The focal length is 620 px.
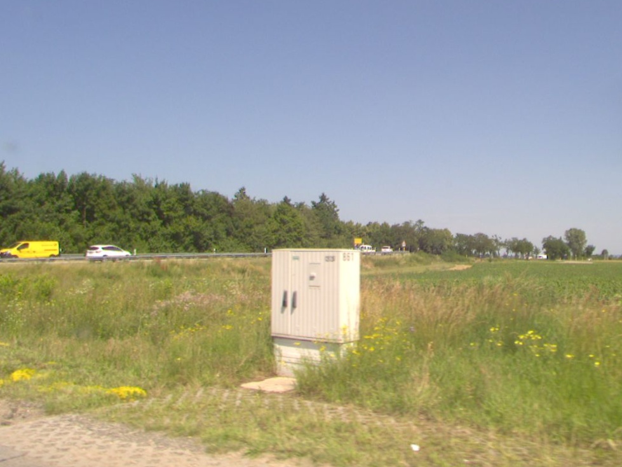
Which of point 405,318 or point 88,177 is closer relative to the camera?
point 405,318

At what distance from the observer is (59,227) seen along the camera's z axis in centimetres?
7461

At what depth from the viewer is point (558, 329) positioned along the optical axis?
26.1 ft

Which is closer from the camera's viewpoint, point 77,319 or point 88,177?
point 77,319

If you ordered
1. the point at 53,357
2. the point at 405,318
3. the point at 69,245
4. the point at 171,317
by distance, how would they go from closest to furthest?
the point at 405,318 < the point at 53,357 < the point at 171,317 < the point at 69,245

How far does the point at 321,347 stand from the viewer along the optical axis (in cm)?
733

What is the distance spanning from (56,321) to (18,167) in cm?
7126

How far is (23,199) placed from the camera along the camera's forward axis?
73.8 m

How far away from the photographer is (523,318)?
738 cm

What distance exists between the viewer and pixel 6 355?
30.2 feet

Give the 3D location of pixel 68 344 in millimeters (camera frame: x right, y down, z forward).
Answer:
(-3589, 1616, 9999)

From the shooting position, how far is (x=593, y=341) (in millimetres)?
6810

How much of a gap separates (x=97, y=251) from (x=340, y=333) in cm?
5908

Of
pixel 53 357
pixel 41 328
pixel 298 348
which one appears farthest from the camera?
pixel 41 328

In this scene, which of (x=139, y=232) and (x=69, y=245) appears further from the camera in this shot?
(x=139, y=232)

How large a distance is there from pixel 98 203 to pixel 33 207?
8897 mm

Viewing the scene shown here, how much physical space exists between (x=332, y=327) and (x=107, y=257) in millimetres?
57176

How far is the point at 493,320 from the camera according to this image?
816 centimetres

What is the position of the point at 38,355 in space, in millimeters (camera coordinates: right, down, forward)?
(-3802, 1659, 9456)

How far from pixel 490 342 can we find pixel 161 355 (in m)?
4.19

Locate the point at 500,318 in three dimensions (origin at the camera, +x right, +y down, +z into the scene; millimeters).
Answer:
(2413, 1035, 7665)

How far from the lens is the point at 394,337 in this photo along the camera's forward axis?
7.31 metres

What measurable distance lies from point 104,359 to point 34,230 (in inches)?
2699
